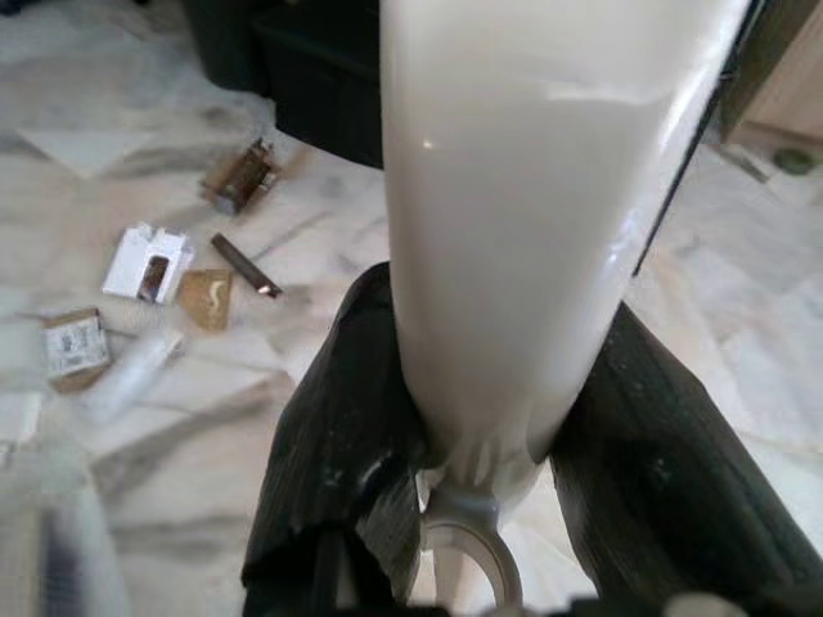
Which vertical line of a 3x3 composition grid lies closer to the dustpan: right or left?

right

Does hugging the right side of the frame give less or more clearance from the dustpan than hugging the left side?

less

